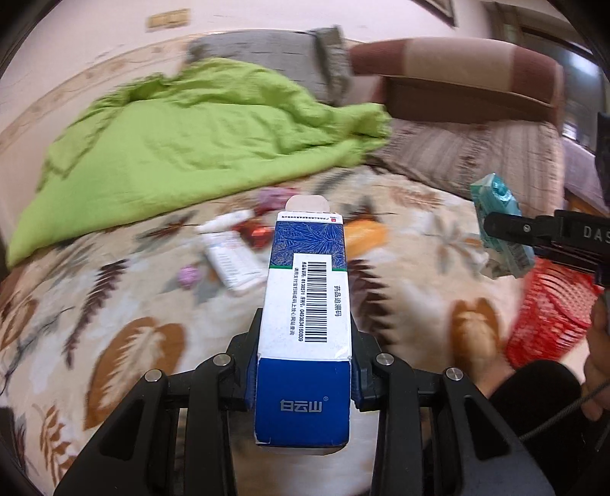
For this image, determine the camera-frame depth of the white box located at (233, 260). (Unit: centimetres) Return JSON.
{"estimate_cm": 30.7}
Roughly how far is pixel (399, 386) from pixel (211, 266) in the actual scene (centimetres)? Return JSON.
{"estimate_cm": 29.8}
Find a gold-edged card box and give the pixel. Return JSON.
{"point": null}
